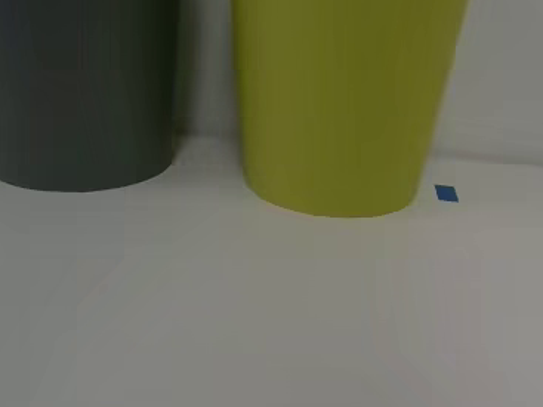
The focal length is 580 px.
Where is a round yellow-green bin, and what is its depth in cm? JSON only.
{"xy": [351, 52], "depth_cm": 40.0}
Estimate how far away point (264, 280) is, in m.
0.376
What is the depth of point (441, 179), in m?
0.566
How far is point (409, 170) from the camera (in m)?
0.478
